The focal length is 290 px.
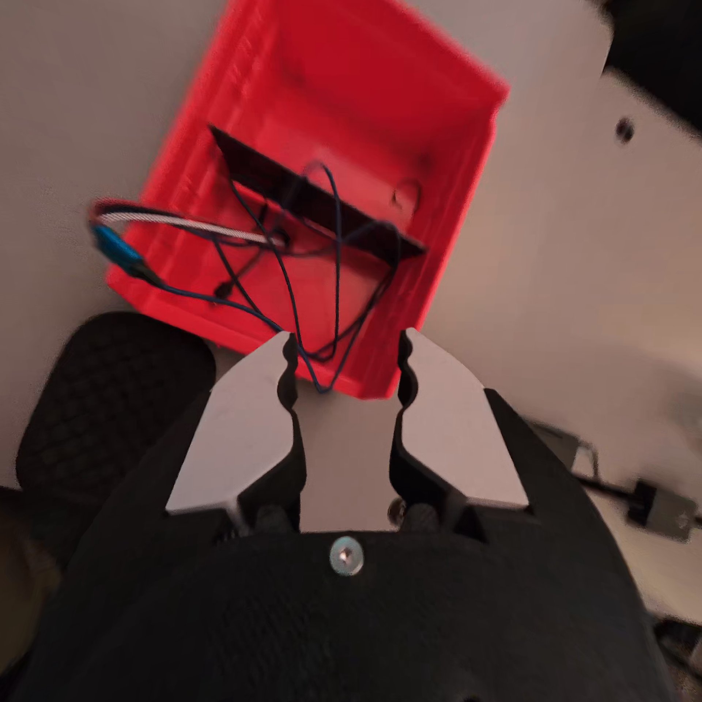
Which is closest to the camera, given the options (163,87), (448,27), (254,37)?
(254,37)

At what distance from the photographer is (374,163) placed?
0.328 metres

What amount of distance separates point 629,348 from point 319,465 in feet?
1.683

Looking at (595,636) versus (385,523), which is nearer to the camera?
(595,636)

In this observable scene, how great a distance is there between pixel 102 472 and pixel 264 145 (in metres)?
0.347

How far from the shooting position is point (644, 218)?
46.4 cm

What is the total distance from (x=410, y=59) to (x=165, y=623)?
1.204ft

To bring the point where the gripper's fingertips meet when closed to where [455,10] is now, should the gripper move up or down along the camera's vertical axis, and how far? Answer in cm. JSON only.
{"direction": "up", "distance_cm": 39.3}

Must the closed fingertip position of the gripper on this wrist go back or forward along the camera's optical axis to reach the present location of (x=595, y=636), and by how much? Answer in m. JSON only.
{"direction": "back", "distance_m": 0.101}

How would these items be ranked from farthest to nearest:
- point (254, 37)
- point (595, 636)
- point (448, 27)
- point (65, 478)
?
point (448, 27) > point (65, 478) > point (254, 37) > point (595, 636)

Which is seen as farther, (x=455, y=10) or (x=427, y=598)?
(x=455, y=10)

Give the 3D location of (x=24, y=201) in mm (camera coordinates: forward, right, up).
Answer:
(260, -289, 132)

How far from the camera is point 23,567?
1.185 feet

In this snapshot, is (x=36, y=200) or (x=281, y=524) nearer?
(x=281, y=524)

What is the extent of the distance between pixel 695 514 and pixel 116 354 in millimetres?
844

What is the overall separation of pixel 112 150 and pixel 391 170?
27.4 centimetres

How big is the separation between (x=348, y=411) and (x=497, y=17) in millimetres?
509

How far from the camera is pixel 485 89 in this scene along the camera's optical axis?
254 mm

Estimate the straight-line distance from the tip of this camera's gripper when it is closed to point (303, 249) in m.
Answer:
0.204

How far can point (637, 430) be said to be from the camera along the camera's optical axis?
47.9 cm

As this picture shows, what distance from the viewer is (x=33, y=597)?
371mm

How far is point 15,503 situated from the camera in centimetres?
37.3

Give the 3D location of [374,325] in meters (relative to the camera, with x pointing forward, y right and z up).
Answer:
(0.319, 0.025, 0.027)

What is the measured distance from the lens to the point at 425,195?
0.326 m

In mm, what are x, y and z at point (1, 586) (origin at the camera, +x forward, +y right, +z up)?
(336, -398, -268)

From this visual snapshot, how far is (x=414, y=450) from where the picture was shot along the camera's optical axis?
7.3 centimetres

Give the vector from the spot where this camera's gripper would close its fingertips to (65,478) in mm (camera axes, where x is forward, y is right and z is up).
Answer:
(112, -248, -118)
